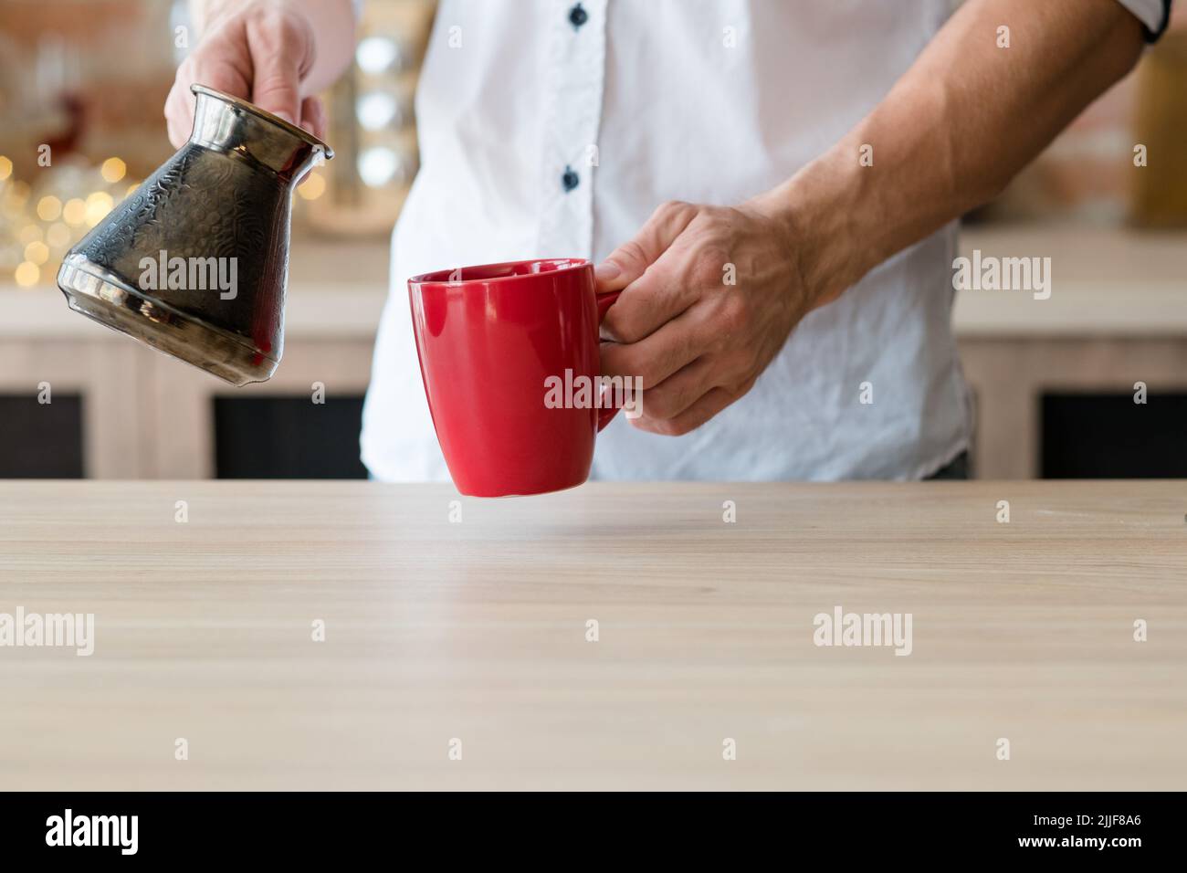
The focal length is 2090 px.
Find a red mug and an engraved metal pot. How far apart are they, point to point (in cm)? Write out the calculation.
Red mug: pixel (510, 372), depth ≈ 96.7 cm
Engraved metal pot: pixel (203, 244), depth ≈ 92.3 cm
Gap in the image plane ≈ 14.5 cm
Depth gap = 96.7 - 92.3 = 4.4 cm
Straight-line distance = sqrt(gap in the image plane^2 + depth gap^2) = sqrt(14.5^2 + 4.4^2) = 15.2 cm
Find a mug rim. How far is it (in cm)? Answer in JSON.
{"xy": [515, 277], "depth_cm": 95.0}
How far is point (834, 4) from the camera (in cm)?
125.4
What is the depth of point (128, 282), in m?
0.909
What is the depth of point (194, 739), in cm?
75.4
